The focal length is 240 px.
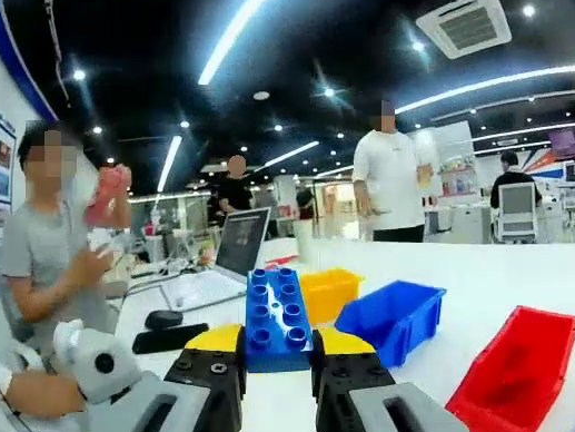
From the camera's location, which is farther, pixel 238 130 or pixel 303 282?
pixel 238 130

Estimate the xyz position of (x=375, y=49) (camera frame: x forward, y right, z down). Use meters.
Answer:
(2.094, 1.050, -1.944)

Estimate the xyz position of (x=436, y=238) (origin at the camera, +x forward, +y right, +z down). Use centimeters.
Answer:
(359.5, 268.9, 40.3)

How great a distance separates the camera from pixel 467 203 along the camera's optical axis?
286.2 cm

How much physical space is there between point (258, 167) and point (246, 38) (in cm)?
369.1

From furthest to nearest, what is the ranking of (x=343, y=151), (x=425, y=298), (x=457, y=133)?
(x=343, y=151), (x=457, y=133), (x=425, y=298)

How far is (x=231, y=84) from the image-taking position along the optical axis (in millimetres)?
2678

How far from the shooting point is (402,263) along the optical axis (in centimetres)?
73.4

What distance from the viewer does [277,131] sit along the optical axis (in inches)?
171.40

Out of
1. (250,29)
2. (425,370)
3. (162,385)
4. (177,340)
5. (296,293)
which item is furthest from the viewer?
(250,29)

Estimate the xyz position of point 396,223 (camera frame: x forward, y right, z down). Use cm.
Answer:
(127.2, 64.0, 4.1)

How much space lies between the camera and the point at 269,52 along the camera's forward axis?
2165 mm

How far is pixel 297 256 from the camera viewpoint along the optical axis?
3.499 ft

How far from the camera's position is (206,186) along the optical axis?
5696mm

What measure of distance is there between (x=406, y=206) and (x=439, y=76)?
275.0 centimetres

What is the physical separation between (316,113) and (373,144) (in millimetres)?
2799

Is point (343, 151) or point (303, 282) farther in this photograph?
point (343, 151)

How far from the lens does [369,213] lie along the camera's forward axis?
133.0 centimetres

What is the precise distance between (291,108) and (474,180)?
125.29 inches

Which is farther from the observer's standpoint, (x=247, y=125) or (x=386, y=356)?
(x=247, y=125)

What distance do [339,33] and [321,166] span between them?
3.574m

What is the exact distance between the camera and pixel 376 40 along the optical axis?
1935 mm

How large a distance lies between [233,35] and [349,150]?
411.8 centimetres
